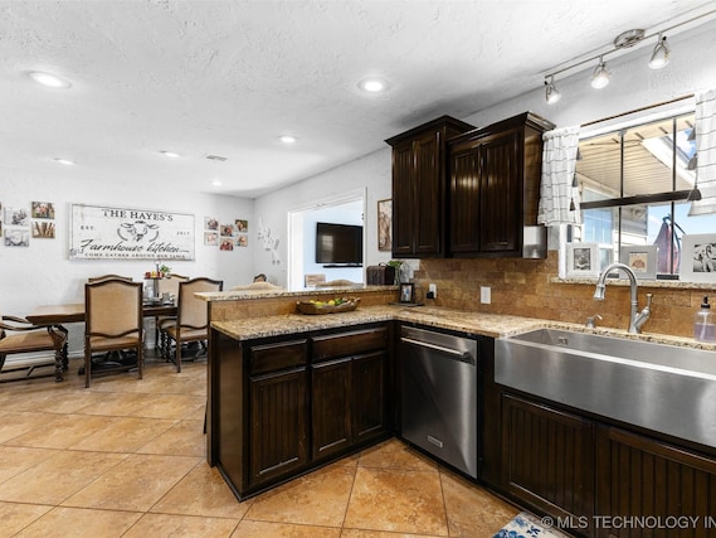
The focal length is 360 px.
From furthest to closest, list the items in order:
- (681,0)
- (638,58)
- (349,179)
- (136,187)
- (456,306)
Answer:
1. (136,187)
2. (349,179)
3. (456,306)
4. (638,58)
5. (681,0)

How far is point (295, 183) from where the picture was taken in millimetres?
5128

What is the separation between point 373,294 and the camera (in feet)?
9.99

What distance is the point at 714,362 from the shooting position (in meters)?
1.56

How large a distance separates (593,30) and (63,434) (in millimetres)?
4192

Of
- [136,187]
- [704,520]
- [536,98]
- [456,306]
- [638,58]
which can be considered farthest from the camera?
[136,187]

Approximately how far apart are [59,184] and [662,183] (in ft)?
20.2

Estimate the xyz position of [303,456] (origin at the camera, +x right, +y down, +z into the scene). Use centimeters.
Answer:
(-31, 108, 209)

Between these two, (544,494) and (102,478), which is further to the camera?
(102,478)

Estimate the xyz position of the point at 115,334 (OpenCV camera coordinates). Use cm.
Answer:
(-251, 68, 381)

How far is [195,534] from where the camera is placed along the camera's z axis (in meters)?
1.67

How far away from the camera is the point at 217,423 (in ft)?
7.16

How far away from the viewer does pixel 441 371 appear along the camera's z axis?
2.16 m

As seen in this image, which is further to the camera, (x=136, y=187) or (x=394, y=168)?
(x=136, y=187)

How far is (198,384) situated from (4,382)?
1894mm

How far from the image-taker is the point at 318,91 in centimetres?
244

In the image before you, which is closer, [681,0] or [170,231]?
[681,0]

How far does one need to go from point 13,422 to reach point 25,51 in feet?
8.74

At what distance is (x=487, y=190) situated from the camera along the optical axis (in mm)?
2322

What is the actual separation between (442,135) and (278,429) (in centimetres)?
218

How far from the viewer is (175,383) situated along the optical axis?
12.4ft

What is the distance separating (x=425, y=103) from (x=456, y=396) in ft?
6.60

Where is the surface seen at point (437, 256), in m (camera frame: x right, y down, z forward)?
(0.58, -0.09, 2.59)
